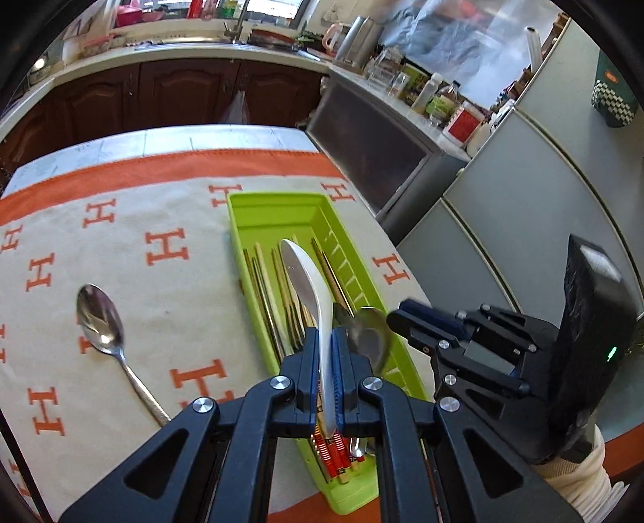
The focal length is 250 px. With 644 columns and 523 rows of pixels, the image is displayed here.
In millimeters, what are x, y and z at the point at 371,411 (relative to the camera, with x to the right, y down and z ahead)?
(17, 45, 71)

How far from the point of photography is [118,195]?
228 mm

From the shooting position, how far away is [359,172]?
795 mm

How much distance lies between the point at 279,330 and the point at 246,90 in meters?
0.937

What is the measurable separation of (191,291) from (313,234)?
0.531 ft

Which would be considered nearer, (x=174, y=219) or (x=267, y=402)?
(x=267, y=402)

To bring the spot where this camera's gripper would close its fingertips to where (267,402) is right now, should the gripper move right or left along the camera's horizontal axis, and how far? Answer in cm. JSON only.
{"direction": "left", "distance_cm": 1.7}

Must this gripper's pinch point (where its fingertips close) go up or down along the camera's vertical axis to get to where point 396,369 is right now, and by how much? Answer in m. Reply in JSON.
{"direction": "down", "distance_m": 0.056}

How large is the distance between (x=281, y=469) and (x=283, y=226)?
0.259m

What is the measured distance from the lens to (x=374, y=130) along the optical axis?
0.700 m

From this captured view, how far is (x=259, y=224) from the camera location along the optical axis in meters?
0.280

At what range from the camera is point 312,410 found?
72 mm

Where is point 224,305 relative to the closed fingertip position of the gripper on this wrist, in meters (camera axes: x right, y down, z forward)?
(-0.090, -0.005, 0.088)

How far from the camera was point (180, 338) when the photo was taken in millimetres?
185

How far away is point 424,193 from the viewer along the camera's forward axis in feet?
2.120

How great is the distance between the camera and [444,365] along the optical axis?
134 millimetres

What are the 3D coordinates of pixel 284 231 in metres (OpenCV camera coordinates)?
(-0.043, -0.050, 0.292)

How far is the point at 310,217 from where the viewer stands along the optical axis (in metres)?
0.307

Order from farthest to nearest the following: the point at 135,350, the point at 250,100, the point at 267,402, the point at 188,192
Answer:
the point at 250,100, the point at 188,192, the point at 135,350, the point at 267,402

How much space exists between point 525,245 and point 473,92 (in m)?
0.624

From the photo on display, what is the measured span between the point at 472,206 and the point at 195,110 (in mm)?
976

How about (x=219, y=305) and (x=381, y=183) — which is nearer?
(x=219, y=305)

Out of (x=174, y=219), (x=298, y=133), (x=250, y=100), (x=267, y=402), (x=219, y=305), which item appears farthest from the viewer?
(x=250, y=100)

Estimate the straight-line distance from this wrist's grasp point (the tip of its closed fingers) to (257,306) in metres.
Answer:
0.069

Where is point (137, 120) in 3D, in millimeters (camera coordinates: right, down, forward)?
(-664, -555, 579)

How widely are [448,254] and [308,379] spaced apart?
630 mm

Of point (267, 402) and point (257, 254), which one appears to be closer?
point (267, 402)
